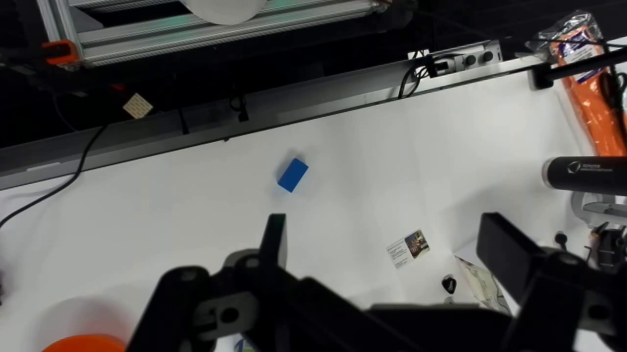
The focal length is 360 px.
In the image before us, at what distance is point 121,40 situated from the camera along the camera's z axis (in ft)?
1.870

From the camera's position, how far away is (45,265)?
0.647m

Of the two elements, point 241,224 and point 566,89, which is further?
point 566,89

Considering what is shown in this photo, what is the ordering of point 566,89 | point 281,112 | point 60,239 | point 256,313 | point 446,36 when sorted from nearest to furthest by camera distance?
point 256,313 < point 60,239 < point 566,89 < point 281,112 < point 446,36

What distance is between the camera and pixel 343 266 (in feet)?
2.394

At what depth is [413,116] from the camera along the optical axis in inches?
28.53

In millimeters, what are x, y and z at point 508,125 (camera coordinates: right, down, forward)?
(405, -115, 759)

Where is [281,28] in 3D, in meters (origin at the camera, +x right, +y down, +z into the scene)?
(-0.058, -0.258, 0.612)

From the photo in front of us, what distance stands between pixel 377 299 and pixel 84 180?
0.608m

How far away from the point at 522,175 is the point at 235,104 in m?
0.728

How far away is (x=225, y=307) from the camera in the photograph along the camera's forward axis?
11.1 cm

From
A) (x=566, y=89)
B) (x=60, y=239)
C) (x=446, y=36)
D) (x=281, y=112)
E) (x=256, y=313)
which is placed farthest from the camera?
(x=446, y=36)

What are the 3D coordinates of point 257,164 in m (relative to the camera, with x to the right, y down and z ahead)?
(-0.111, -0.030, 0.688)

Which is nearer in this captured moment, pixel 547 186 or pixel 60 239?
pixel 60 239

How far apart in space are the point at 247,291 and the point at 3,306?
78.2 centimetres

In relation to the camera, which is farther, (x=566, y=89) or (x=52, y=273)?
(x=566, y=89)

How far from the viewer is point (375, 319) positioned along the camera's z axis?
81mm

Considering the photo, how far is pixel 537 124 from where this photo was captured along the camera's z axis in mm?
769

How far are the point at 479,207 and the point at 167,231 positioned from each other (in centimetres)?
63.3

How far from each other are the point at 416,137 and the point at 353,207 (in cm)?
19.2

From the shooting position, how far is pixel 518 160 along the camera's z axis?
77.0 centimetres

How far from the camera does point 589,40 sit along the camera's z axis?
75.1cm

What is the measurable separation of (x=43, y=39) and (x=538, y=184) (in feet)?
3.091
